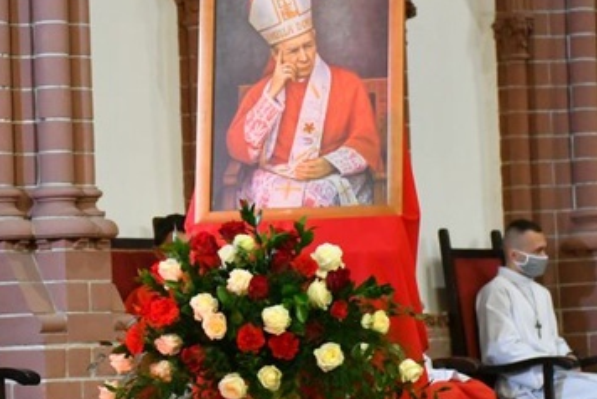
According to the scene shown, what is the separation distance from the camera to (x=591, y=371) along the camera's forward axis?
1794 cm

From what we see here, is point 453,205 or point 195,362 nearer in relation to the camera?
point 195,362

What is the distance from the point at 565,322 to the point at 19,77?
195 inches

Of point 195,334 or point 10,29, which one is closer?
point 195,334

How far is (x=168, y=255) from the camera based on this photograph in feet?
30.5

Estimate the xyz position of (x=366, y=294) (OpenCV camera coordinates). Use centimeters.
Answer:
(18, 26, 911)

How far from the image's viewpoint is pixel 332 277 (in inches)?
357

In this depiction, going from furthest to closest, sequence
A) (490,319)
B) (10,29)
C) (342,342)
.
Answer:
(490,319) > (10,29) > (342,342)

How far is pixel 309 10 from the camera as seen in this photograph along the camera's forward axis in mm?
9662

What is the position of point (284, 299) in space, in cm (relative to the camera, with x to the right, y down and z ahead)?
(-4, 27, 900)

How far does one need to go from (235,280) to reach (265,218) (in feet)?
2.19

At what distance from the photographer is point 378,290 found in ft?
29.9

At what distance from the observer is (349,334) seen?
9019 mm

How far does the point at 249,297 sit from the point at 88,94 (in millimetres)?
5147

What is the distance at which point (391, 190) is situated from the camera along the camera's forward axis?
9.50 m

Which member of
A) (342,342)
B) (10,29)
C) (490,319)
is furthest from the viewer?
(490,319)

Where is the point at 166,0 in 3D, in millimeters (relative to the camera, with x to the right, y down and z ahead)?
(-616, -931, 15678)

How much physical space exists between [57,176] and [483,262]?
3.83 m

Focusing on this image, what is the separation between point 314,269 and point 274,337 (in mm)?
267

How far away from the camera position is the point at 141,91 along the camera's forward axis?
15439 millimetres

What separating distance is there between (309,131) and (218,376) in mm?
915

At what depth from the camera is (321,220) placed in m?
9.53

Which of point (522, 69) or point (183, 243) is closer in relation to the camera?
point (183, 243)
